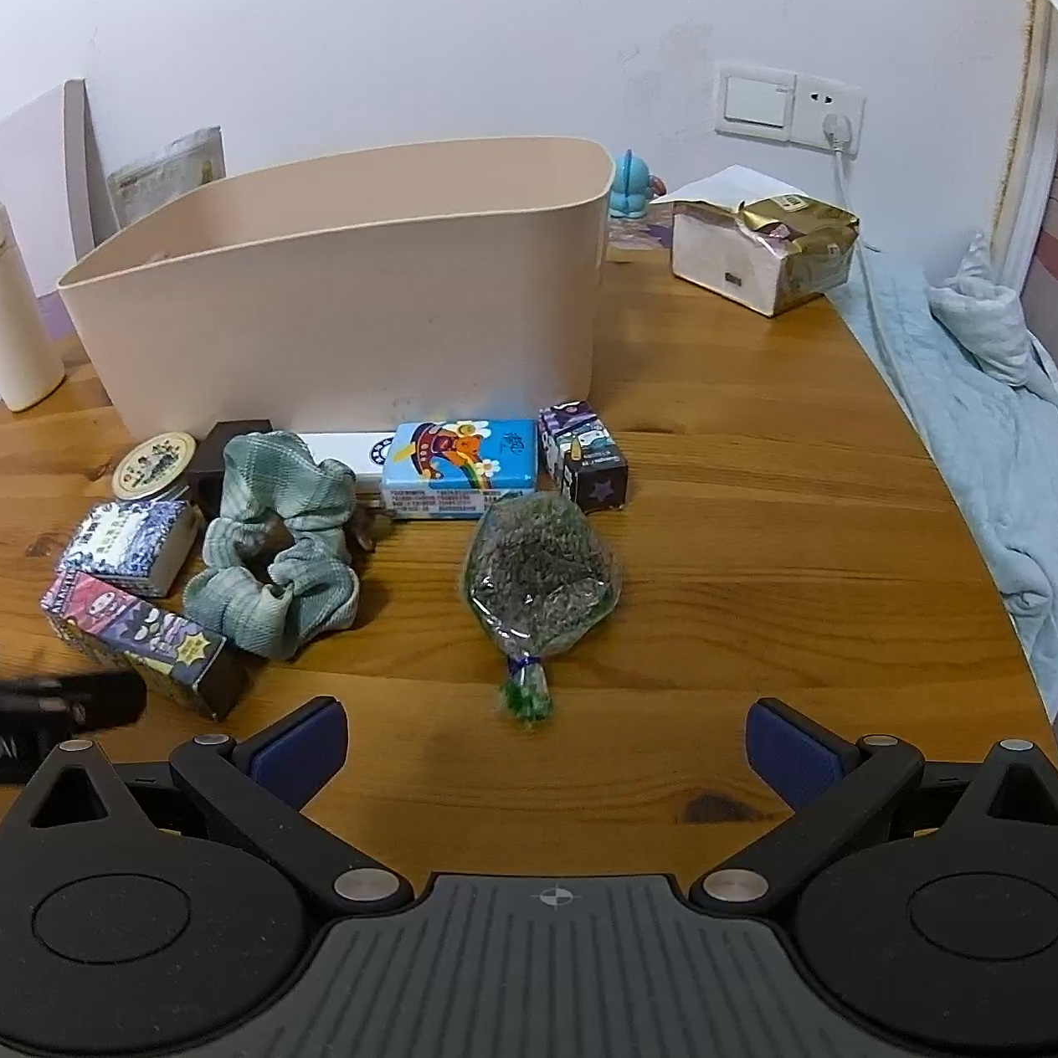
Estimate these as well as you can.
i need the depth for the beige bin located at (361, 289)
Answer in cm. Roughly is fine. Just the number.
23
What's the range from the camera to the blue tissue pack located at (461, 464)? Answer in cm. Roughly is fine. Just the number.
26
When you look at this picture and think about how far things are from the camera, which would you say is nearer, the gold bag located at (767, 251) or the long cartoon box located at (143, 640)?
long cartoon box
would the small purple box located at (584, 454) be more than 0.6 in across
yes
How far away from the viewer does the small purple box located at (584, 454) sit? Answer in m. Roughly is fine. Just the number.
0.26
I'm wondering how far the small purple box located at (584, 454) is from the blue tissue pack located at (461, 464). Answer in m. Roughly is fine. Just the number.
0.05
